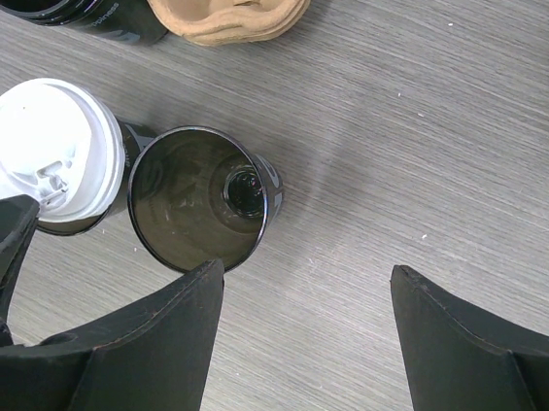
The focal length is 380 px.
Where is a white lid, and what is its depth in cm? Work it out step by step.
Position in the image: (44, 125)
Edges: (45, 85), (45, 212)
Span in the image = 212 - 85 = 127 px
Physical span ≈ 7.4 cm
Depth = focal length · physical span / span in the image = 380 · 7.4 / 127 = 22.1 cm
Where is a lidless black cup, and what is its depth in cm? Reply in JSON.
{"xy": [206, 197], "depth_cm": 30.6}
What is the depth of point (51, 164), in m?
0.226
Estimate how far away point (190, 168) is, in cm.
27.6
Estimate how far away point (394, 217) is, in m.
0.295
